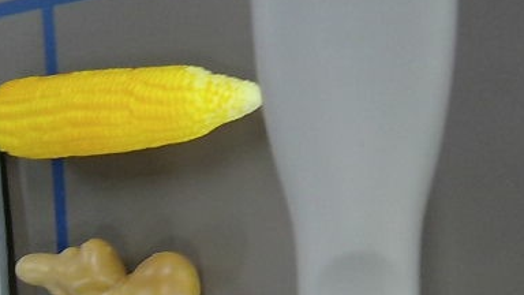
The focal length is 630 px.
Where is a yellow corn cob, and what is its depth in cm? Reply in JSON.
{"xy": [118, 109], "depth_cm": 34.5}
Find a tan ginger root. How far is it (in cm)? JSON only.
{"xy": [85, 276], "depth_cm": 38.6}
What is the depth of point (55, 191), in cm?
42.7
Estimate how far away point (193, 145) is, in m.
0.380
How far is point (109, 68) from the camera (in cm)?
36.3
